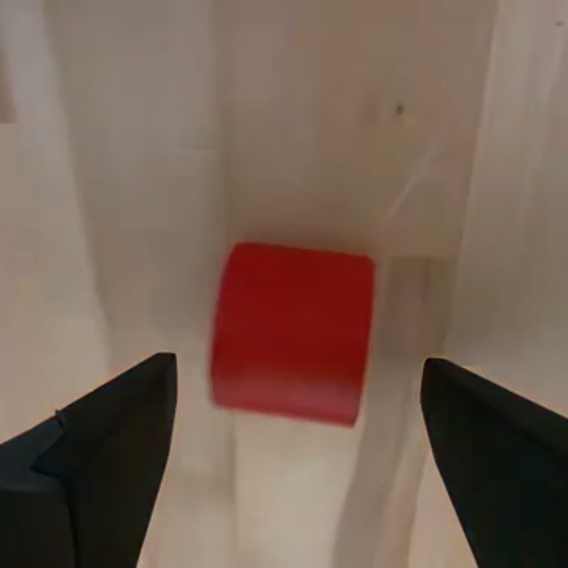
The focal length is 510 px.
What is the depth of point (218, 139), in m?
0.118
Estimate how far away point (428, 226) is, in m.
0.114
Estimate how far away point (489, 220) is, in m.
0.111
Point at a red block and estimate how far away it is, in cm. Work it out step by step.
Pixel: (291, 330)
Endpoints: (280, 415), (303, 250)
Apparent size = √((303 − 280)² + (415 − 250)²) = 167 px
True size ≈ 3.4 cm
Depth = focal length × true size / apparent size = 510 × 3.4 / 167 = 10.4 cm
